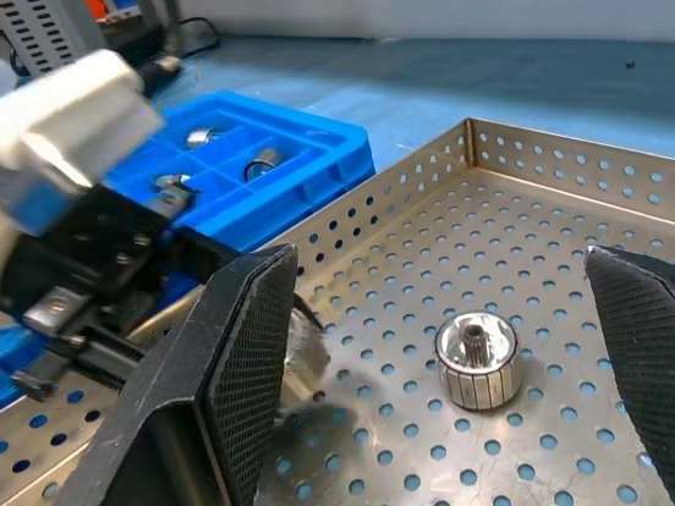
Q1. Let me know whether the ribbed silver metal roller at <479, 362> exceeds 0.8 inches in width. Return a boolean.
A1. true

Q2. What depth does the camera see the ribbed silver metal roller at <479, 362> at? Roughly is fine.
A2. Maybe 7 inches.

